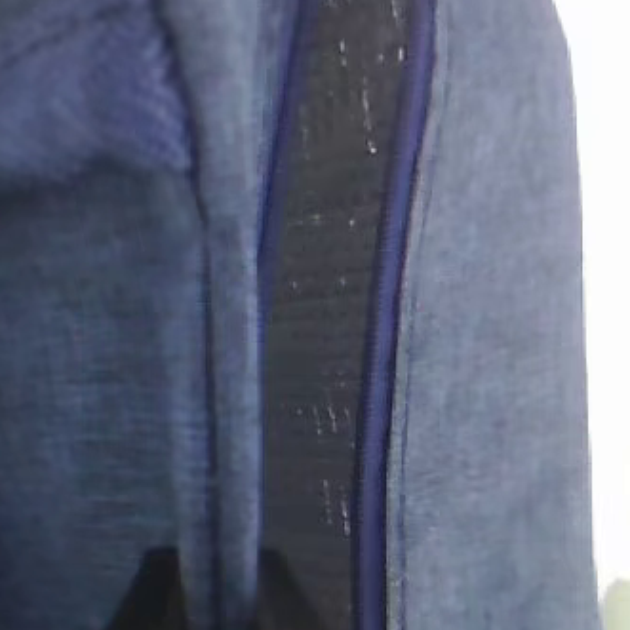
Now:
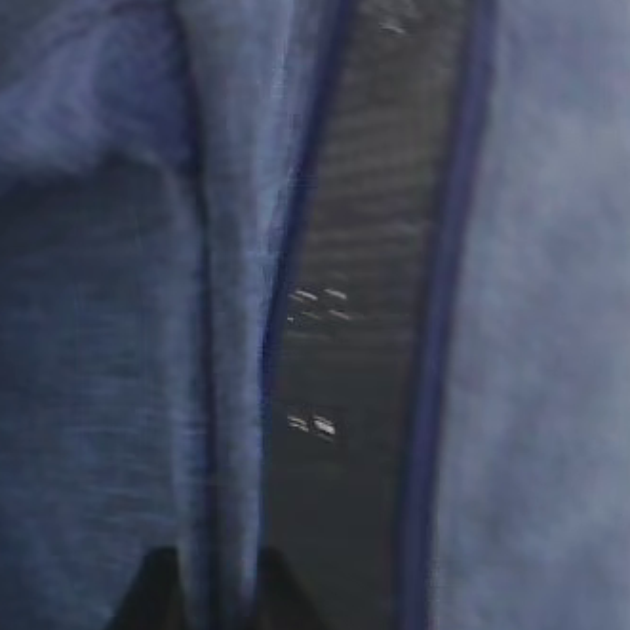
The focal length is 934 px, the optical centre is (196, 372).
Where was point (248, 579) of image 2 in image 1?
on the gripper
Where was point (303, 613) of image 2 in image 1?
on the gripper
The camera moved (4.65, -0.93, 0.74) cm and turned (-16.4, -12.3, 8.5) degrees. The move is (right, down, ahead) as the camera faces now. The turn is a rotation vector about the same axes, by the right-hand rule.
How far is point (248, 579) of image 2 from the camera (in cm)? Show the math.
Match in image 1: it moves with the camera, so can't triangulate
Depth by eye ≈ 10.6 cm
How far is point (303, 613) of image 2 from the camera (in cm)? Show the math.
Match in image 1: it moves with the camera, so can't triangulate
Depth by eye ≈ 9.8 cm
